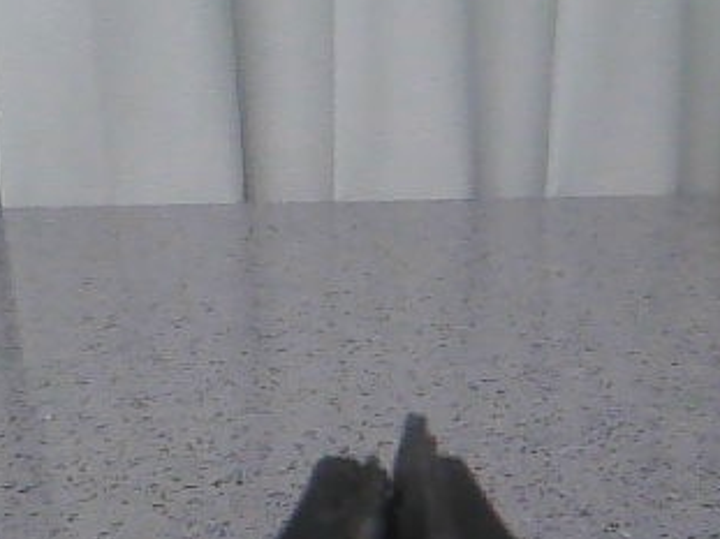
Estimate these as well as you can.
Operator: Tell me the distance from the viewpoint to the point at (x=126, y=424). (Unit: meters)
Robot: 0.406
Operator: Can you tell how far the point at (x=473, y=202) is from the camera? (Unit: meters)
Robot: 0.718
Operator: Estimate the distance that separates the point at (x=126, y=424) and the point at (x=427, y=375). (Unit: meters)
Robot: 0.116
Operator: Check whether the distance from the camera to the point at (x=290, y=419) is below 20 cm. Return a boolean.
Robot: false
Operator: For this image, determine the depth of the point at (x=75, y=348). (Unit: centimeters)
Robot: 48.3
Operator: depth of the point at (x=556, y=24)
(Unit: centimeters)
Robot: 68.7
